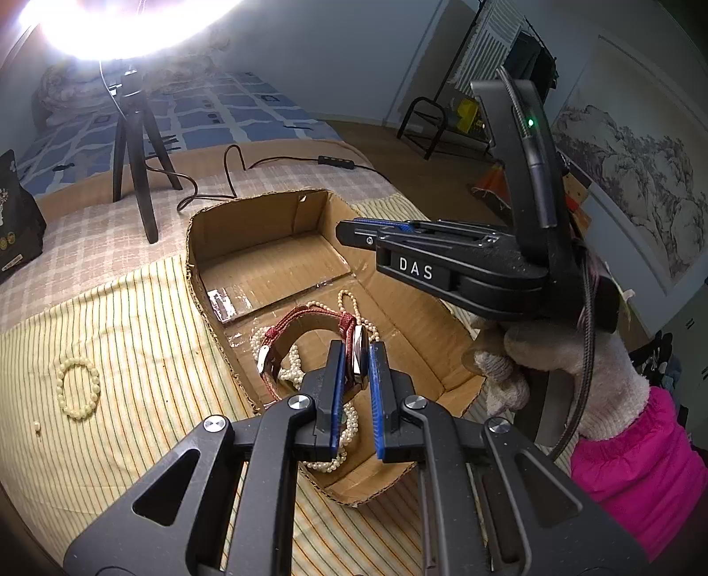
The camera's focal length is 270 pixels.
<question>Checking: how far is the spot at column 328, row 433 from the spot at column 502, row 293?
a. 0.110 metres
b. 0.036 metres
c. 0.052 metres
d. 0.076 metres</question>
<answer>d. 0.076 metres</answer>
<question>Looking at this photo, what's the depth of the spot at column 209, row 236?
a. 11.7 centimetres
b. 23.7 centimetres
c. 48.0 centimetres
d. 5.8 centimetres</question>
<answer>b. 23.7 centimetres</answer>
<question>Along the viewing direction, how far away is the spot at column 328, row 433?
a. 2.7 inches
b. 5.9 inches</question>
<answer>a. 2.7 inches</answer>
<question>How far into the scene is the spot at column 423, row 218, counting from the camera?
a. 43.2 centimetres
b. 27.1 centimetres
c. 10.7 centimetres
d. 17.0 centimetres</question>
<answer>a. 43.2 centimetres</answer>
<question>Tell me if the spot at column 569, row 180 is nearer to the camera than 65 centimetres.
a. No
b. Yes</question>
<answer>a. No</answer>
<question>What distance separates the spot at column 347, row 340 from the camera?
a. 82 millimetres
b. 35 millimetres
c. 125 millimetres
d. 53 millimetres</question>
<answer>c. 125 millimetres</answer>
